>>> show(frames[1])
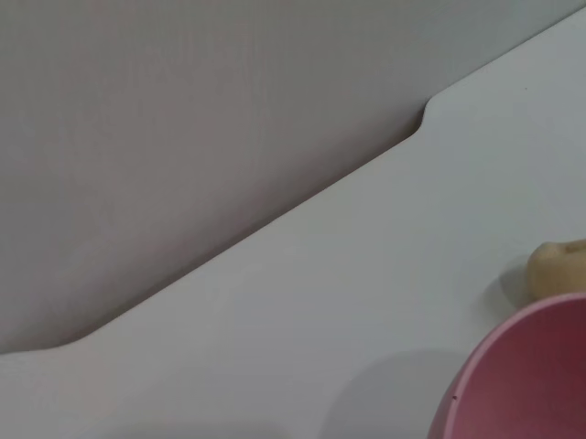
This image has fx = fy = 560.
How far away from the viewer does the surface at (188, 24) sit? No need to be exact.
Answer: ~29 cm
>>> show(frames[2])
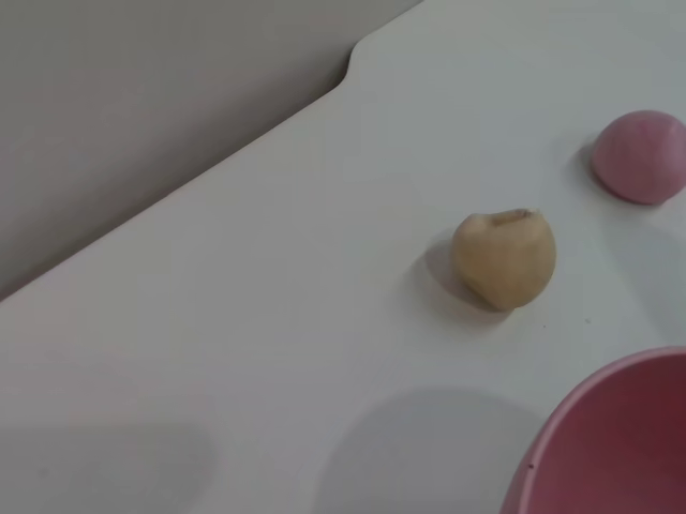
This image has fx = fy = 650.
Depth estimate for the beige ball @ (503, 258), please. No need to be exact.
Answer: ~35 cm
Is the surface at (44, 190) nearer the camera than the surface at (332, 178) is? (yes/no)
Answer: Yes
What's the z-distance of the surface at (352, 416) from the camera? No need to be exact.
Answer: ~33 cm
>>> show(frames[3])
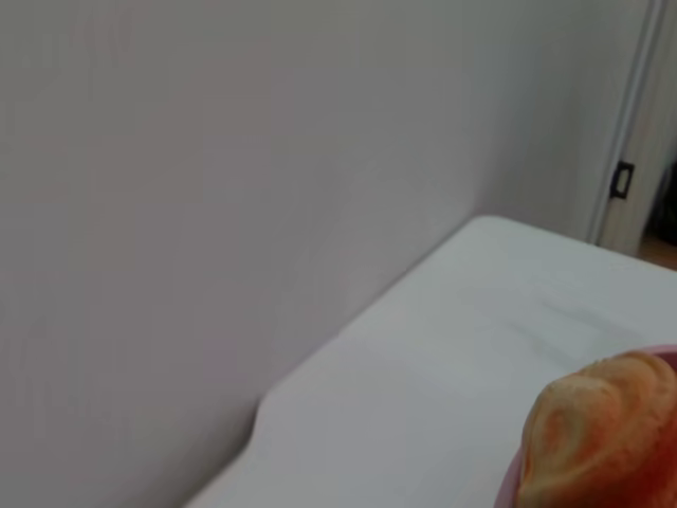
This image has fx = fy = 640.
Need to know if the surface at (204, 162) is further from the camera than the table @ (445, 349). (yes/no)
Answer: No
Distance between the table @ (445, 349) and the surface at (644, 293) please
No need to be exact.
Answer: ~22 cm
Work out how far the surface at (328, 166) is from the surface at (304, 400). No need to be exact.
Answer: ~17 cm
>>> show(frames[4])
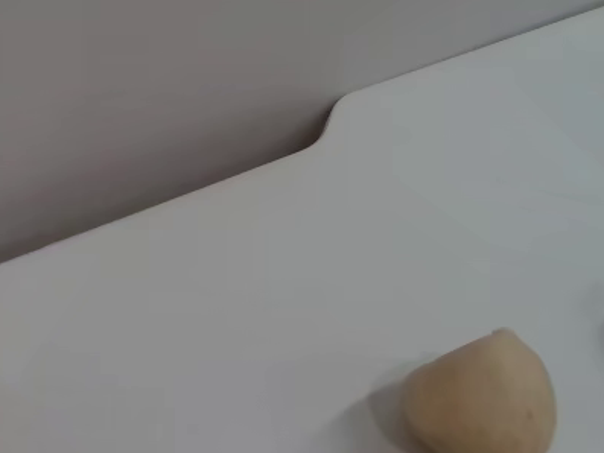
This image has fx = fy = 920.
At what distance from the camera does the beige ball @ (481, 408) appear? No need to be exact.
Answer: ~33 cm
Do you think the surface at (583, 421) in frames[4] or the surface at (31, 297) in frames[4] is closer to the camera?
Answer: The surface at (31, 297) in frames[4]
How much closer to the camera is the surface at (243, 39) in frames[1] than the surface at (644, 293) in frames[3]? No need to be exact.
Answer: 29 cm
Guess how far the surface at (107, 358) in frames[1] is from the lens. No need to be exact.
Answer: ~33 cm
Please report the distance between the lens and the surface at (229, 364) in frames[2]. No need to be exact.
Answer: ~33 cm
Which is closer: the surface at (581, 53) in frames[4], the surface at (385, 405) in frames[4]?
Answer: The surface at (385, 405) in frames[4]
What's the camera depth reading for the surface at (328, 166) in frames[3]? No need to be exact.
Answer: ~45 cm
